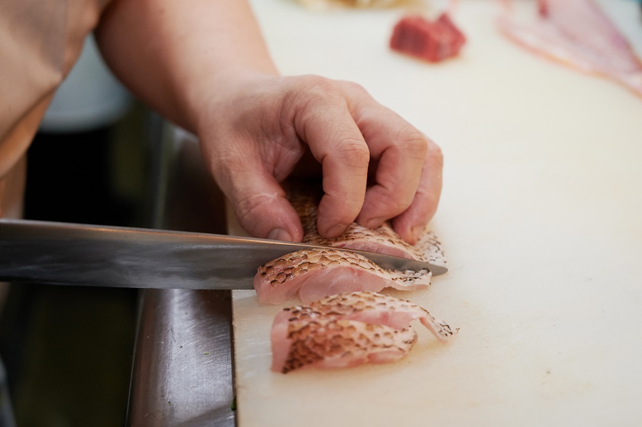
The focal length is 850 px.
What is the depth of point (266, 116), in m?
0.367
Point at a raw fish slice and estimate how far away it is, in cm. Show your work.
Location: (348, 331)
Opposite edges: (272, 340), (449, 326)
Size in pixels = √((449 − 272)² + (340 − 326)²) = 178 px
Physical size ≈ 6.7 cm
Depth = focal length × physical size / size in pixels = 850 × 6.7 / 178 = 32.0 cm
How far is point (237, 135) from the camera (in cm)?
37.6
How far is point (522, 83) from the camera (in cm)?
54.6
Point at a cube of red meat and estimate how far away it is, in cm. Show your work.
Location: (427, 38)
Opposite edges: (392, 35), (465, 40)
Size in pixels = √((465 − 392)² + (40 − 35)²) = 73 px
Physical size ≈ 4.8 cm
Depth = focal length × physical size / size in pixels = 850 × 4.8 / 73 = 55.9 cm
